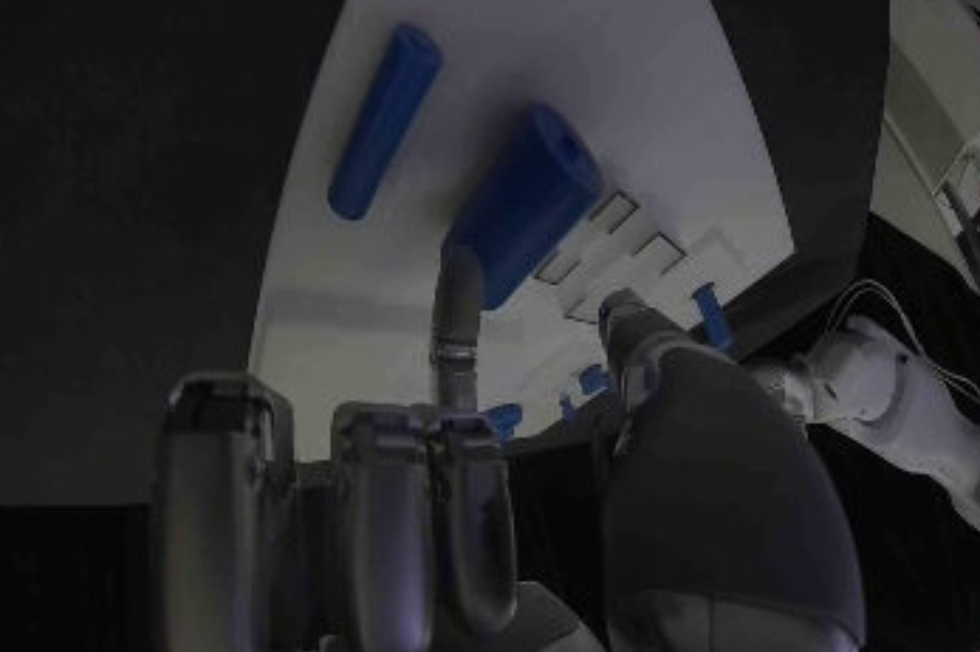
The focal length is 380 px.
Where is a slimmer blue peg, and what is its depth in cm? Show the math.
Pixel: (385, 119)
Opposite edges: (337, 209), (425, 32)
Span in the image = √((425 - 337)² + (209 - 32)²) = 198 px
Physical span ≈ 5.0 cm
Distance from the camera = focal length · physical span / span in the image = 380 · 5.0 / 198 = 9.6 cm
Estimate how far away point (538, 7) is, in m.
0.091
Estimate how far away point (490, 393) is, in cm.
32.8
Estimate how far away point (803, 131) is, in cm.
16.5
